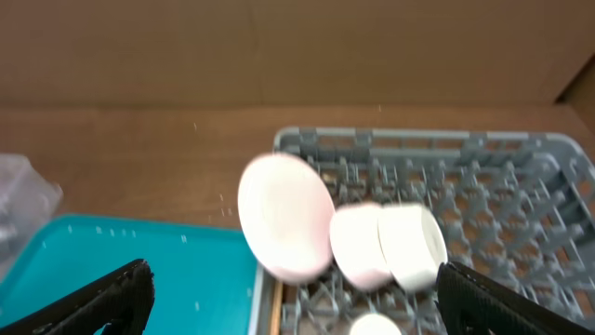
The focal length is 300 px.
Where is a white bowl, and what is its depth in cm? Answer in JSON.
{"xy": [285, 208], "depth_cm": 39.5}
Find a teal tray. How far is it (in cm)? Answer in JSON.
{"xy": [199, 257], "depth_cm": 49.6}
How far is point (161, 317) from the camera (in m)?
0.442
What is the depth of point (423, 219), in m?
0.394
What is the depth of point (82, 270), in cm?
49.1
